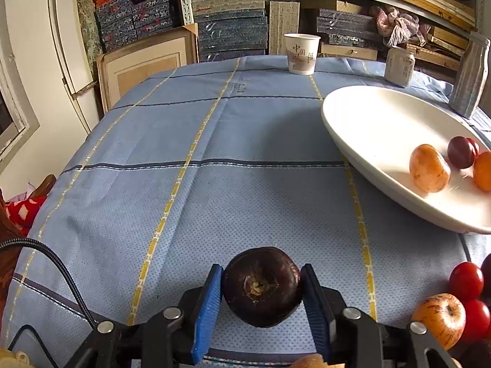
(1) Teleop here, how wide is the dark mangosteen so I can set the jaws, in centimeters?
Solution: about 4.0 cm
(2) Between the blue checked worktop and the white dish, which is nearer the lens?
Solution: the blue checked worktop
(3) The white dish at pixel column 376, row 119 is how far from the dark mangosteen at pixel column 261, row 287, in centimeters?
Solution: about 26.1 cm
(4) From where the camera stands, is the speckled yellow fruit or the dark mangosteen closer?
Solution: the dark mangosteen
